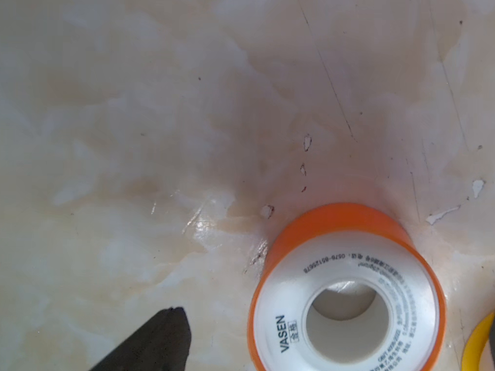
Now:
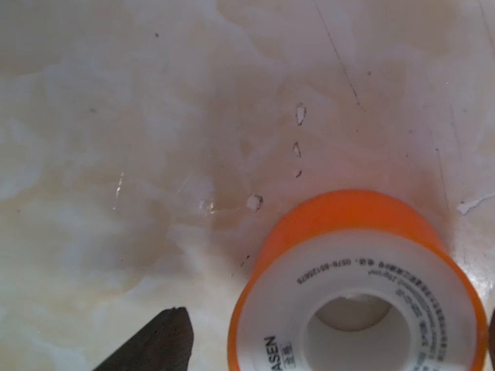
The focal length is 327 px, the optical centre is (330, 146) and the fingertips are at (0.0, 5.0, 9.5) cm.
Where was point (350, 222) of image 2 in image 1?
[345, 226]
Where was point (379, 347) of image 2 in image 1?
[364, 327]
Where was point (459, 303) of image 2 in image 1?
[426, 290]
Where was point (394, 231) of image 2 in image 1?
[378, 233]
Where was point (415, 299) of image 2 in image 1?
[393, 286]
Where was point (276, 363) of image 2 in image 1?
[283, 338]
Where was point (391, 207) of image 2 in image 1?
[376, 216]
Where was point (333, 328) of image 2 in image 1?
[328, 317]
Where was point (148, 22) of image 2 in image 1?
[193, 68]
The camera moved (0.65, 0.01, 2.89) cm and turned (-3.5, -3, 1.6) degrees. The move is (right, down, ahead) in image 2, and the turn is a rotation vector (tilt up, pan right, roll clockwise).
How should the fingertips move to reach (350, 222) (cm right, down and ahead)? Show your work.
Match in image 1: (345, 226)
Lens distortion: small, but non-square pixels can throw off triangulation
Estimated depth ≈ 8.5 cm
Right of the camera = (x − centre x) × depth ÷ focal length = (350 − 330) × 8.5 ÷ 327 = 0.5 cm
Down from the camera = (y − centre y) × depth ÷ focal length = (222 − 146) × 8.5 ÷ 327 = 2.0 cm
From the fingertips = (right, down, depth) − fingertips = (0.5, 2.0, 8.5) − (0.0, 5.0, 9.5) = (0.5, -3.0, -1.0) cm
Between the fingers? no
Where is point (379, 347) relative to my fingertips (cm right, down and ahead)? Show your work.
Match in image 1: (364, 327)
Lens distortion: small
With the camera's turn undone = (364, 327) rotated by (3.5, 3, -1.6) degrees = (385, 302)
Disparity in y = 302 − 347 = -45 px
Pixels from centre = 302 − 146 = 156 px
Depth = (focal length × move down − pixels from centre × move ahead) ÷ disparity = (327 × 0.01 − 156 × 2.89) ÷ (-45) = (3.27 − 450.84) ÷ (-45) = -447.57 ÷ (-45) = 9.9 cm
Right of the camera ≈ 1.5 cm
Down from the camera ≈ 5.7 cm
From the fingertips = (right, down, depth) − fingertips = (1.5, 5.7, 9.9) − (0.0, 5.0, 9.5) = (1.5, 0.7, 0.4) cm
Between the fingers? yes
